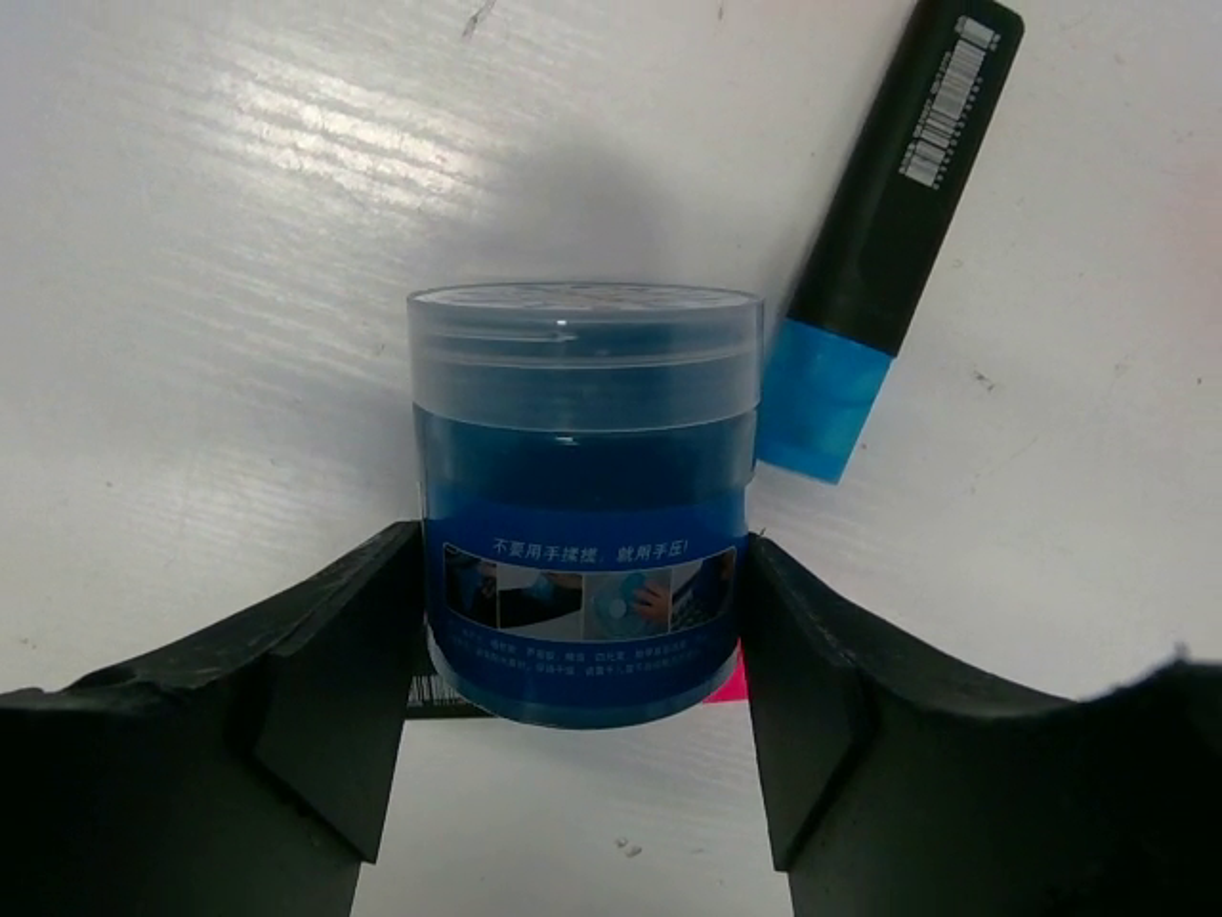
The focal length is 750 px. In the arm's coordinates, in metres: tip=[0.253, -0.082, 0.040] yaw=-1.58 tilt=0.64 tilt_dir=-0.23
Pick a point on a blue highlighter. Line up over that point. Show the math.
Blue highlighter: at (860, 287)
Going straight down, the gripper lands at: (580, 549)
Gap right in the image: about 0.062 m
Gap up in the image: about 0.051 m
Image right, in the arm's axes = (cos(yaw), sin(yaw)) = (cos(-1.58), sin(-1.58)) = (-0.009, -1.000)
Image up, in the arm's axes = (-sin(yaw), cos(yaw)) = (1.000, -0.009)
Move = gap right * image right + gap up * image up = 0.062 * (-0.009, -1.000) + 0.051 * (1.000, -0.009) = (0.050, -0.062) m
Target = tip + move = (0.253, -0.082) + (0.050, -0.062) = (0.303, -0.144) m
Length of the move = sqrt(0.050^2 + (-0.062)^2) = 0.080 m
Lined up already (within 0.02 m)? 0.080 >= 0.02, so no
